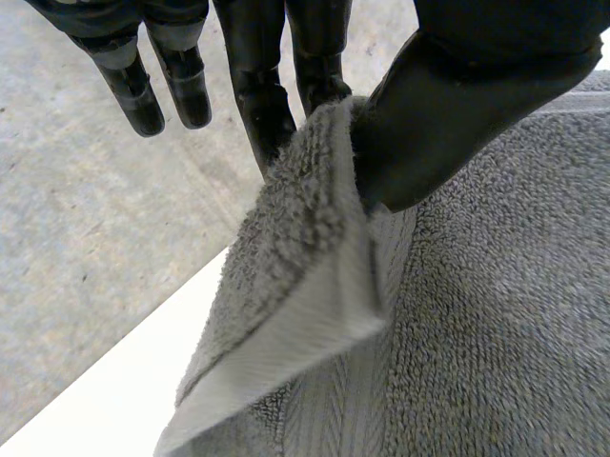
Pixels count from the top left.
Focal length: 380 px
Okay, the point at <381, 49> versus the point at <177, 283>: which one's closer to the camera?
point at <177, 283>
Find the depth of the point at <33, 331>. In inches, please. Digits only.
19.1
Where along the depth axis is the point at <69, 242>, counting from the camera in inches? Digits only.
19.6
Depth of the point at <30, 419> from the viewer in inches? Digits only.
19.1
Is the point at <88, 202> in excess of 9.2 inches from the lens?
Yes
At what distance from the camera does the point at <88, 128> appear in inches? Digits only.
19.7
